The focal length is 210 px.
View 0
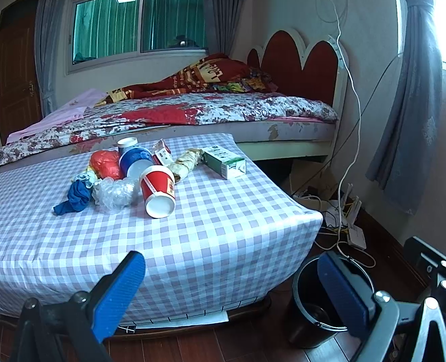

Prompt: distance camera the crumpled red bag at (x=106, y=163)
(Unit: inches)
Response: 16.9 inches

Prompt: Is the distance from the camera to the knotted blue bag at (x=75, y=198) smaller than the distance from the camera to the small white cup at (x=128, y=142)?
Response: Yep

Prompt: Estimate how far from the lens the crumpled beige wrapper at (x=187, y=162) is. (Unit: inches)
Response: 18.8 inches

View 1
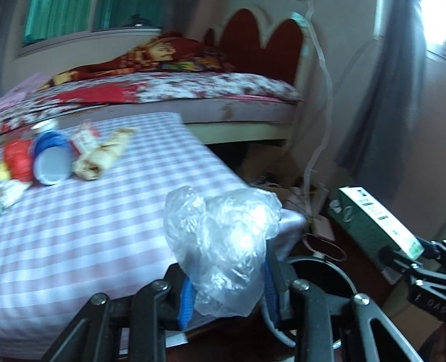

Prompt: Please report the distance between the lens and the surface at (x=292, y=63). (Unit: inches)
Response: 37.9 inches

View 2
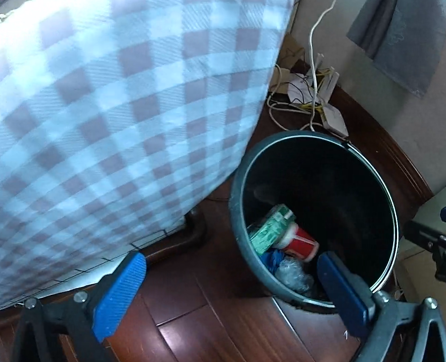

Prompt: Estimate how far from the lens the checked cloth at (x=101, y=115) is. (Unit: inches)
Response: 3.4 inches

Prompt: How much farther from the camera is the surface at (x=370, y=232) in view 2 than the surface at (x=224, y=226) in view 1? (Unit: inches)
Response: 5.8 inches

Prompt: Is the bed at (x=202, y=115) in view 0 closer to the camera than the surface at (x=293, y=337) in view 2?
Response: Nope

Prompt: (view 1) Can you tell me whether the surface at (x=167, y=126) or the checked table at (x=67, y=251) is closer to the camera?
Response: The checked table at (x=67, y=251)

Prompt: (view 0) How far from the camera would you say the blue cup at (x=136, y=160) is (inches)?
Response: 16.3 inches

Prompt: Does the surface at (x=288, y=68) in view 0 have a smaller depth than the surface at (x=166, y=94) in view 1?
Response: Nope

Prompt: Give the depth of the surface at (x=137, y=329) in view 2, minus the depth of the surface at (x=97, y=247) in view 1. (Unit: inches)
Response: 5.2 inches

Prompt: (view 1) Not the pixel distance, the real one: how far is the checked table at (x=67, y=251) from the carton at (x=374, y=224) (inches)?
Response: 13.2 inches

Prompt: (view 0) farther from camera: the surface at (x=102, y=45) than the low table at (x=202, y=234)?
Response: Yep

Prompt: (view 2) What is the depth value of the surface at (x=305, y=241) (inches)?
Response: 14.1 inches

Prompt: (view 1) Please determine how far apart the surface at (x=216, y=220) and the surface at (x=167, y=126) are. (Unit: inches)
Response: 17.6 inches

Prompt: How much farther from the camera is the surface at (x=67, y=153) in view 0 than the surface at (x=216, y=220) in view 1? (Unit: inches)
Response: 22.4 inches

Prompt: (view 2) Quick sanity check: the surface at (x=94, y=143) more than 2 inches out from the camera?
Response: Yep

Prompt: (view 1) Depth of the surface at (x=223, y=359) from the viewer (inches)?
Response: 15.7 inches

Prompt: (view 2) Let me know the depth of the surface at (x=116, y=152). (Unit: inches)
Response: 4.4 inches

